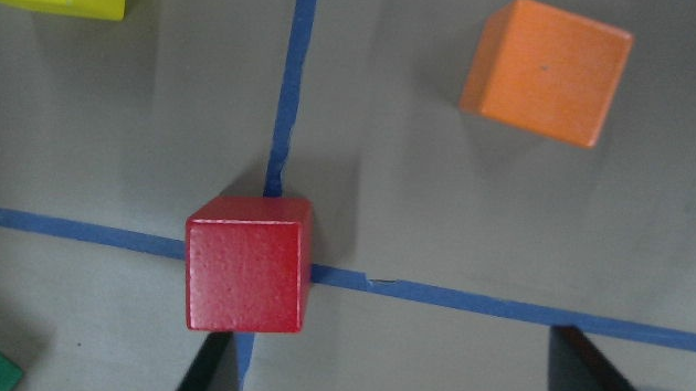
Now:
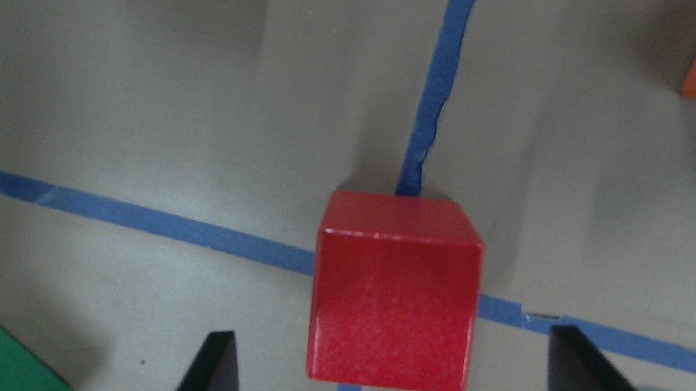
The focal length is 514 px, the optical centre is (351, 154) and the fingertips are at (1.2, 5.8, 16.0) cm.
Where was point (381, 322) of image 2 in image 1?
[235, 283]
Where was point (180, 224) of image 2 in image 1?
[101, 232]
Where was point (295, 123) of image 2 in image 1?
[183, 148]
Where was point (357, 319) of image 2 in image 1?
[218, 282]
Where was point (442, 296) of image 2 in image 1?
[276, 261]
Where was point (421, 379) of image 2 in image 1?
[268, 322]
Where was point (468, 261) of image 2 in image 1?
[292, 234]
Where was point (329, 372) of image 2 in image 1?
[203, 323]
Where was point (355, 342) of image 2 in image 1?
[218, 299]
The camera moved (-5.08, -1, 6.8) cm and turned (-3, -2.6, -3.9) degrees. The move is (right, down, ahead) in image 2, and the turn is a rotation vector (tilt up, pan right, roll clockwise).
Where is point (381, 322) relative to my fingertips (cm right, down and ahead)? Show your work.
Match in image 1: (235, 283)
Lens distortion: small
With the camera's turn undone = (235, 283) rotated by (3, 2.6, 3.9) degrees = (253, 246)
Parallax in x = 253 - 381 = -128 px
Pixels from centre = 253 - 351 = -98 px
Depth = (focal length × move right - pixels from centre × move ahead) / parallax = (514 × (-5.08) - (-98) × 6.8) / (-128) = (-2611.12 - (-666.4)) / (-128) = -1944.72 / (-128) = 15.2 cm
Right of the camera = (x - centre x) × depth / focal length = (381 - 351) × 15.2 / 514 = 0.9 cm
Down from the camera = (y - centre y) × depth / focal length = (322 - 154) × 15.2 / 514 = 5.0 cm
Offset = (right, down, depth) - fingertips = (0.9, 5.0, 15.2) - (1.2, 5.8, 16.0) = (-0.3, -0.8, -0.8) cm
If I closed now, would that point be between the fingertips? yes
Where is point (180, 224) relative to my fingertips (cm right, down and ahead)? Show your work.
Match in image 1: (101, 232)
Lens distortion: small
With the camera's turn undone = (101, 232) rotated by (3, 2.6, 3.9) degrees = (127, 187)
Parallax in x = 127 - 180 = -53 px
Pixels from centre = 127 - 351 = -224 px
Depth = (focal length × move right - pixels from centre × move ahead) / parallax = (514 × (-5.08) - (-224) × 6.8) / (-53) = (-2611.12 - (-1523.2)) / (-53) = -1087.92 / (-53) = 20.5 cm
Right of the camera = (x - centre x) × depth / focal length = (180 - 351) × 20.5 / 514 = -6.8 cm
Down from the camera = (y - centre y) × depth / focal length = (224 - 154) × 20.5 / 514 = 2.8 cm
Offset = (right, down, depth) - fingertips = (-6.8, 2.8, 20.5) - (1.2, 5.8, 16.0) = (-8.0, -3.0, 4.5) cm
If I closed now, would that point be between the fingertips? no
